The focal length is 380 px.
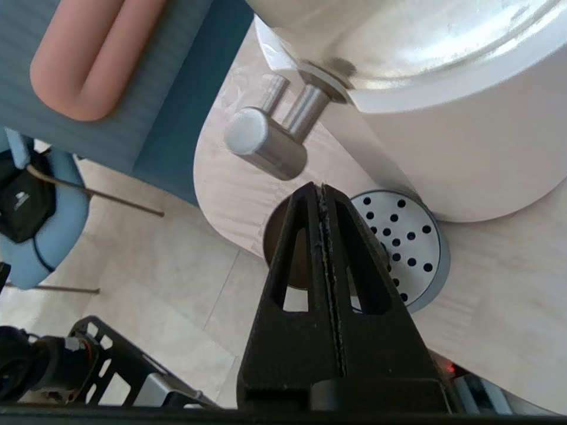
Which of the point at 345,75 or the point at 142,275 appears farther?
the point at 142,275

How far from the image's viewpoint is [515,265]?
0.34 metres

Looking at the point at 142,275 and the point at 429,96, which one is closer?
the point at 429,96

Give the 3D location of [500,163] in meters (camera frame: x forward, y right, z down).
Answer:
(0.236, 0.135, -0.030)

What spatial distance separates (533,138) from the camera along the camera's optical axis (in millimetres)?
214

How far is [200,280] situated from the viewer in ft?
5.02

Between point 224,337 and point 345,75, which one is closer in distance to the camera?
point 345,75

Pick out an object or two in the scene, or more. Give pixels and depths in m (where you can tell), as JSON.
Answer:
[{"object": "cup", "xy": [274, 231]}, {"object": "tap", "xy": [264, 144], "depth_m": 0.188}, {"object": "drip tray", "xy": [411, 242], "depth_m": 0.345}]

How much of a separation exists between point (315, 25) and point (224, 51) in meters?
1.03

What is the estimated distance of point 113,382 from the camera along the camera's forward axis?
25.25 inches

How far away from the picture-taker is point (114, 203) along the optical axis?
197.5cm

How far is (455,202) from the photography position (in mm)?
307

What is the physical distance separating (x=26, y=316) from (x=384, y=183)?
2508mm

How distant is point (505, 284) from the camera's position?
0.34 meters

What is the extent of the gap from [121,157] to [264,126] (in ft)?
3.64

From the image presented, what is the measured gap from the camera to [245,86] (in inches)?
22.85

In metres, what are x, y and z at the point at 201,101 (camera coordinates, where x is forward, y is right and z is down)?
(1.097, -0.236, -0.320)

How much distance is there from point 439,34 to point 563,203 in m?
0.27
